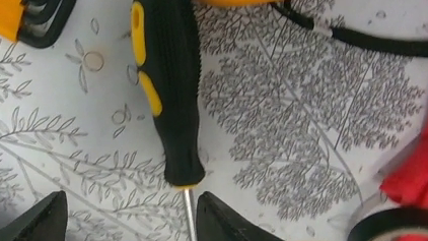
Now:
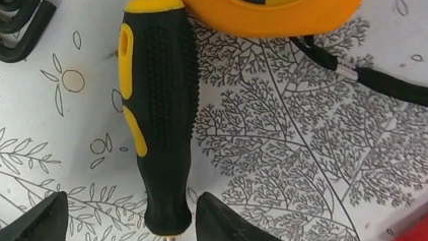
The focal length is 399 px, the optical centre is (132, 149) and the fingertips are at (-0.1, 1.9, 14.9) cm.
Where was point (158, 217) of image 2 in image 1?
[176, 170]
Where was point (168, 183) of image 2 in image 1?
[183, 137]
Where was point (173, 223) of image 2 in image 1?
[190, 174]
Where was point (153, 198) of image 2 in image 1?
[170, 153]
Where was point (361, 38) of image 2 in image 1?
[331, 2]
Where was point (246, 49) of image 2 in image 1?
[237, 20]
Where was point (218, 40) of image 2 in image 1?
[212, 14]
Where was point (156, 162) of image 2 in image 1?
[171, 117]
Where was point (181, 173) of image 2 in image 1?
[192, 128]
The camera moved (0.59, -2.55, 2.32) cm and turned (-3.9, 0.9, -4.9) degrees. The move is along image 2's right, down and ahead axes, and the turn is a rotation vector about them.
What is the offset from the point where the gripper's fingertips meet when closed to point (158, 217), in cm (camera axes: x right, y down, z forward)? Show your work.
In image 1: (176, 170)
Lens distortion: small
With the camera's turn undone = (176, 170) rotated by (3.9, -0.9, 4.9) degrees = (169, 146)
Shift in y = 146 - 217 = -71 px
Pixels from centre = 146 - 149 = -3 px
Depth = (focal length · move down - pixels from centre · move ahead) / shift = (399 · (-2.55) - (-3) · 2.32) / (-71) = (-1017.45 - (-6.96)) / (-71) = -1010.49 / (-71) = 14.2 cm
Right of the camera = (x - centre x) · depth / focal length = (158 - 132) · 14.2 / 399 = 0.9 cm
Down from the camera = (y - centre y) · depth / focal length = (217 - 149) · 14.2 / 399 = 2.4 cm
Offset = (right, down, depth) - fingertips = (0.9, 2.4, 14.2) - (-0.1, 1.9, 14.9) = (1.0, 0.5, -0.7) cm
Between the fingers? yes
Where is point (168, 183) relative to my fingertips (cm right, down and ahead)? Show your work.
In image 1: (183, 137)
Lens distortion: small
With the camera's turn undone = (183, 137) rotated by (3.9, -0.9, 4.9) degrees = (179, 114)
Shift in y = 114 - 183 = -69 px
Pixels from centre = 114 - 149 = -35 px
Depth = (focal length · move down - pixels from centre · move ahead) / shift = (399 · (-2.55) - (-35) · 2.32) / (-69) = (-1017.45 - (-81.2)) / (-69) = -936.25 / (-69) = 13.6 cm
Right of the camera = (x - centre x) · depth / focal length = (168 - 132) · 13.6 / 399 = 1.2 cm
Down from the camera = (y - centre y) · depth / focal length = (183 - 149) · 13.6 / 399 = 1.2 cm
Offset = (right, down, depth) - fingertips = (1.2, 1.2, 13.6) - (-0.1, 1.9, 14.9) = (1.3, -0.7, -1.3) cm
Between the fingers? maybe
